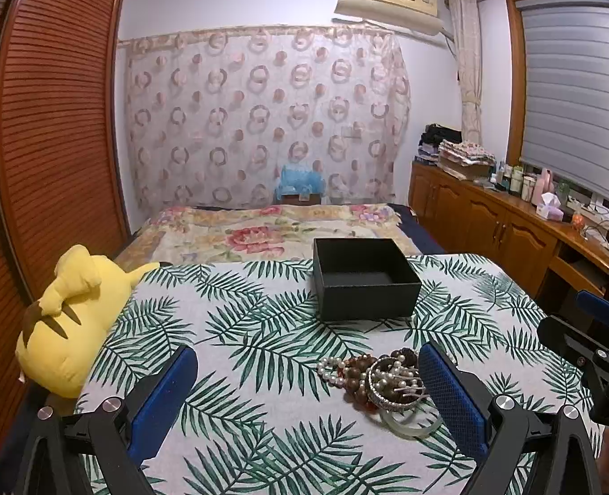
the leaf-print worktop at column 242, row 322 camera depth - 34 centimetres.
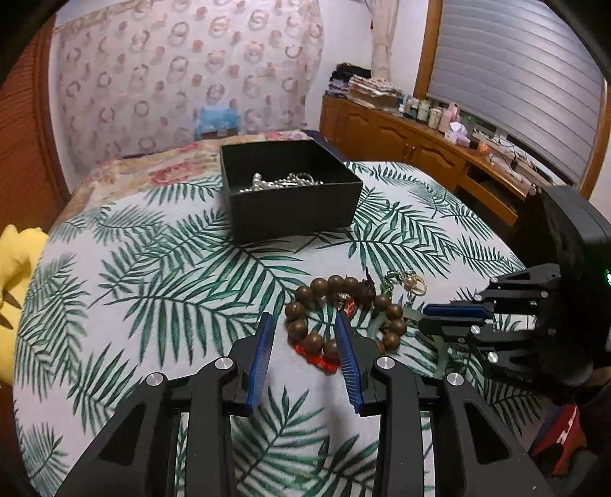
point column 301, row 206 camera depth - 21 centimetres.
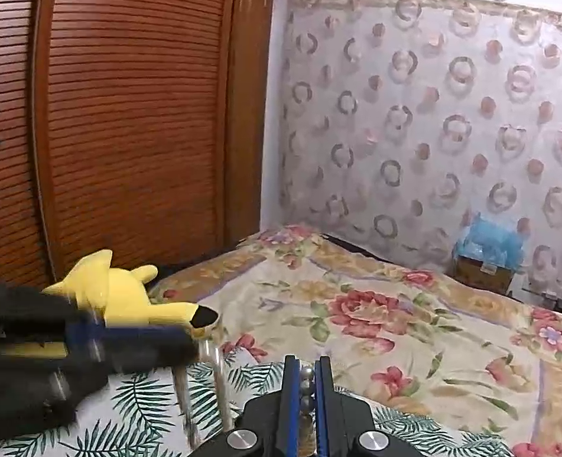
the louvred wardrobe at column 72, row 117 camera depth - 85 centimetres.
